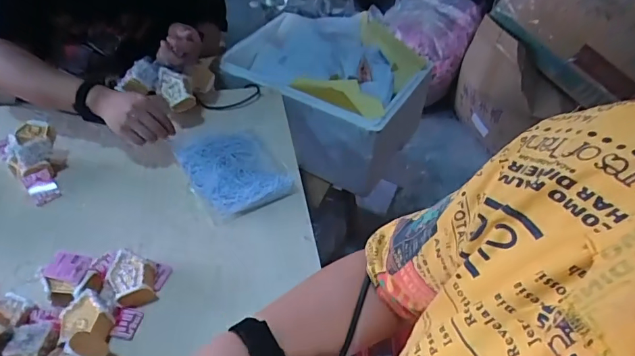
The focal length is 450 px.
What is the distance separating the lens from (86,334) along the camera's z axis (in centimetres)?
60.3

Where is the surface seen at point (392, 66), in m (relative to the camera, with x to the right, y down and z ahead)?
(0.197, -0.296, 1.186)

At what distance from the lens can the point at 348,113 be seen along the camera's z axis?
106.0cm

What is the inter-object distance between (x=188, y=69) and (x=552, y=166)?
0.84m

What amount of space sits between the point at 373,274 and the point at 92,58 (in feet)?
3.13

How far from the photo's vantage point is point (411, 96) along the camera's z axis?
1.20 m

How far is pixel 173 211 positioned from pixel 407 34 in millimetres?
1526

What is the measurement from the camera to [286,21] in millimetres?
1315

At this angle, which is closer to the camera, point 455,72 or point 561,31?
point 561,31

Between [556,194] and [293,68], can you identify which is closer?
[556,194]

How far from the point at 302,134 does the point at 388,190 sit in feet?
2.63

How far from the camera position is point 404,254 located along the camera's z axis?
1.184ft

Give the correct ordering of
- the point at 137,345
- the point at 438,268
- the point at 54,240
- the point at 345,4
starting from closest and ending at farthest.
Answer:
the point at 438,268, the point at 137,345, the point at 54,240, the point at 345,4

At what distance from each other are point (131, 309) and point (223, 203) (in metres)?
0.24

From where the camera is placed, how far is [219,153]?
0.91 meters

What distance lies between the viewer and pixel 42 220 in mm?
795

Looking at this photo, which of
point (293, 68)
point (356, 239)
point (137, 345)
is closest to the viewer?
point (137, 345)

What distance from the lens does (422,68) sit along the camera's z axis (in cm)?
123.8

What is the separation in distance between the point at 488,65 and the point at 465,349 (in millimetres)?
1647

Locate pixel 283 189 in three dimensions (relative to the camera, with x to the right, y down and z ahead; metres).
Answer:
(-0.065, 0.021, 0.850)

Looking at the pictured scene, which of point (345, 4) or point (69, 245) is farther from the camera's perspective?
point (345, 4)

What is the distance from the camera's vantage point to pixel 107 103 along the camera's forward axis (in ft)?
2.73

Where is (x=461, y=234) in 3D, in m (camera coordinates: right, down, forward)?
(0.096, 0.038, 0.300)
